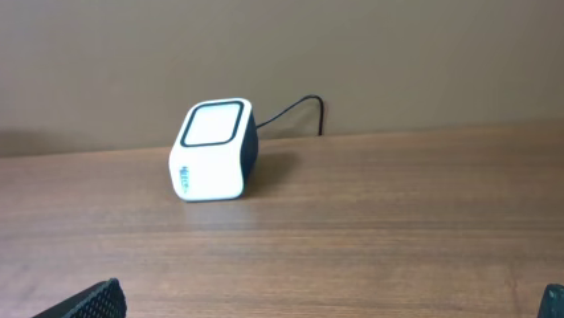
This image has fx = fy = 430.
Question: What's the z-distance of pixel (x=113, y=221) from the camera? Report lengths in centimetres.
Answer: 53.7

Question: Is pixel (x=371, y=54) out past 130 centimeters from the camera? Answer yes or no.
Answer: No

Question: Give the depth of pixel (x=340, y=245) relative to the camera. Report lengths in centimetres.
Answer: 40.5

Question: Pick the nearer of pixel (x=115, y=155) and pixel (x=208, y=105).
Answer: pixel (x=208, y=105)

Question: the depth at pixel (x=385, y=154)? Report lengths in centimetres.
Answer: 55.4

